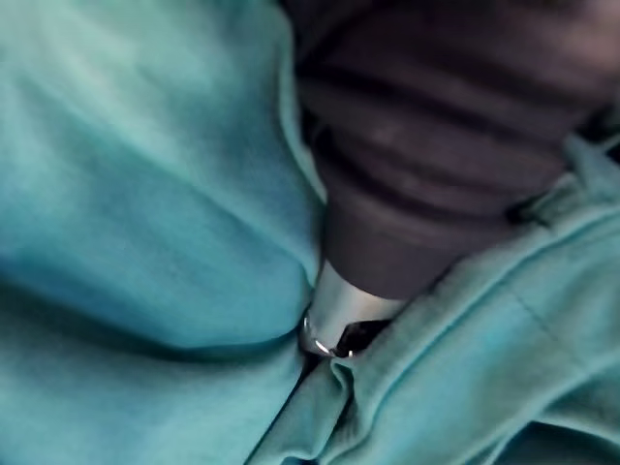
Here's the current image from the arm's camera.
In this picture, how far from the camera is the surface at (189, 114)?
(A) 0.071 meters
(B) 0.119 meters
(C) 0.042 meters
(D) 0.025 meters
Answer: A
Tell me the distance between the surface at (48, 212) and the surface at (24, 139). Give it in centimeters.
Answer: 1.7 centimeters
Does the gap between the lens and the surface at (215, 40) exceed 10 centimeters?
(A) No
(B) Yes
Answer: A
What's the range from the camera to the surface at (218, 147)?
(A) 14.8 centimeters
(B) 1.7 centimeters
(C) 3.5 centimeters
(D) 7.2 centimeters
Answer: D
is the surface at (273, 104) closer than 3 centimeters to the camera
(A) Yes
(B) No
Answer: B
